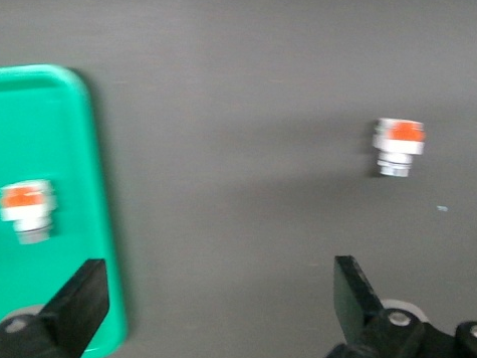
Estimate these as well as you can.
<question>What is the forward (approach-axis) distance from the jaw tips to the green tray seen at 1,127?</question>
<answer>Approximately 255 millimetres</answer>
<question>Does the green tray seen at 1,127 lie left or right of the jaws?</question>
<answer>Left</answer>
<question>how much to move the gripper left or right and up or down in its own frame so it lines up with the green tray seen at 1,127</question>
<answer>254 millimetres left / 50 millimetres up</answer>
